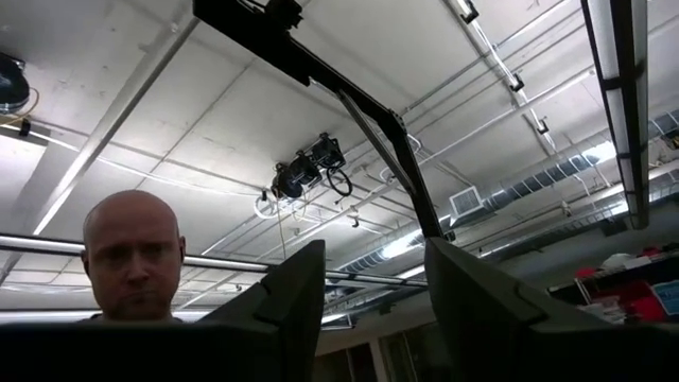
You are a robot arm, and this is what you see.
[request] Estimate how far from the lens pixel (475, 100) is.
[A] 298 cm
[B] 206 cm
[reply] [A] 298 cm
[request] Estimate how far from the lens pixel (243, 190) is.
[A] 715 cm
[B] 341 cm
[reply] [B] 341 cm
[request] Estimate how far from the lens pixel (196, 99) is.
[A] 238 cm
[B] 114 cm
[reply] [A] 238 cm
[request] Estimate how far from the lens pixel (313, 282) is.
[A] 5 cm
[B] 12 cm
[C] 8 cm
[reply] [C] 8 cm
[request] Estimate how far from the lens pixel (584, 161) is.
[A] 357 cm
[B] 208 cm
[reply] [A] 357 cm
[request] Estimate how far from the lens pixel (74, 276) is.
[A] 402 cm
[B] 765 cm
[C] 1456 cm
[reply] [A] 402 cm
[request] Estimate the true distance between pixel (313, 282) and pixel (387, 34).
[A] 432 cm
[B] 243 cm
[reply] [B] 243 cm
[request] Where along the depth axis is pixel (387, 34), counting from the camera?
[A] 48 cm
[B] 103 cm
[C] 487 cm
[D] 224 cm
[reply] [D] 224 cm
